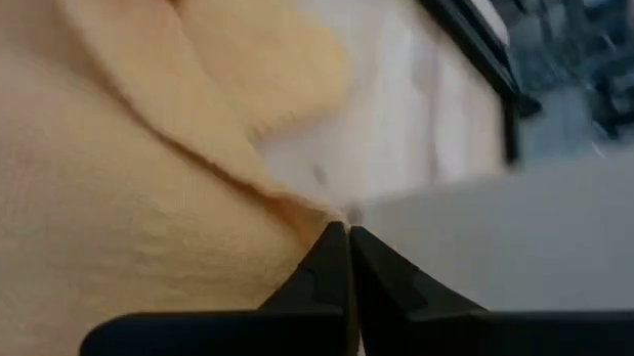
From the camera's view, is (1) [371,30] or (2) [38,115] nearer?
(2) [38,115]

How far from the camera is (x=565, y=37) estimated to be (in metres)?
2.561

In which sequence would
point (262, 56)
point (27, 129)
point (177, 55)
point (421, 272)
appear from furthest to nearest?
point (262, 56), point (177, 55), point (27, 129), point (421, 272)

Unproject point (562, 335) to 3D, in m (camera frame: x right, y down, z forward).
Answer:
(0.026, 0.017, 0.035)

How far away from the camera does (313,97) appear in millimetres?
242

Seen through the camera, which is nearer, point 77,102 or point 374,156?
point 77,102

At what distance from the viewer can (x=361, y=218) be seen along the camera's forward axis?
0.245m

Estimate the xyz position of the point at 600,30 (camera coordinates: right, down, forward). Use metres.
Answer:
(2.084, -1.087, 2.445)

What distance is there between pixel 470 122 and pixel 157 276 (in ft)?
1.285

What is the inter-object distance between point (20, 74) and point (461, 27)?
438mm

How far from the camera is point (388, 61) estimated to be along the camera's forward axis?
0.317m

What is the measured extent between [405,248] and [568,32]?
3219 mm

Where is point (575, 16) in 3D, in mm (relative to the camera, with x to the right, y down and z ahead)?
(1955, -1222, 2518)

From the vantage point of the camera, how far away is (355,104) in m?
0.273

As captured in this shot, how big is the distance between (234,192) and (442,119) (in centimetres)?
27.0

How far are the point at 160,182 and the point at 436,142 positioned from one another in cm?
28.1

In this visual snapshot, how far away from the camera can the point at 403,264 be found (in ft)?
0.251

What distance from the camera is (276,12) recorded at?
0.749ft

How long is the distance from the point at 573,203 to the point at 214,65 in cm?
19.6

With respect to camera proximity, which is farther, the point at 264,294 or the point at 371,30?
the point at 371,30

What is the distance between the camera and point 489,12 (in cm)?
51.8

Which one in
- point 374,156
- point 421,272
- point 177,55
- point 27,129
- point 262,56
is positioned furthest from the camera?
point 374,156

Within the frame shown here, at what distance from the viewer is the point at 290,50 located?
0.234 meters
